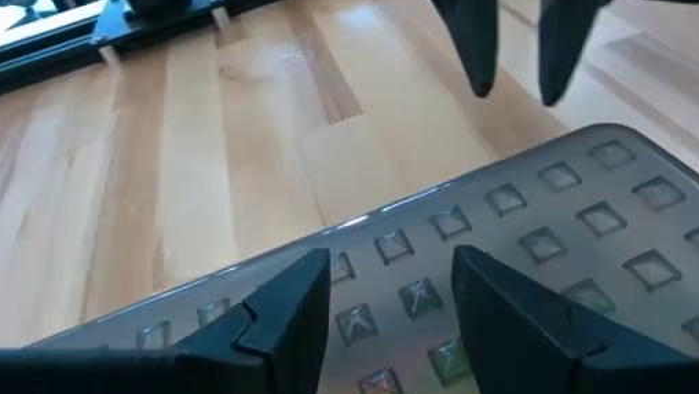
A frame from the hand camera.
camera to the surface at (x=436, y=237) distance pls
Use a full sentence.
The scene depth at the surface at (x=436, y=237) is 14.0 cm.
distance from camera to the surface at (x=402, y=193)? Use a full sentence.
The image puts the surface at (x=402, y=193) at a depth of 18.9 cm.
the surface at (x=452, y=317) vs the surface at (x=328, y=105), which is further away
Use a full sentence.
Between the surface at (x=452, y=317) and the surface at (x=328, y=105), the more distant from the lens is the surface at (x=328, y=105).
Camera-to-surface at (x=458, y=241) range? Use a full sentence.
The distance from the camera to the surface at (x=458, y=241) is 13.6 cm.
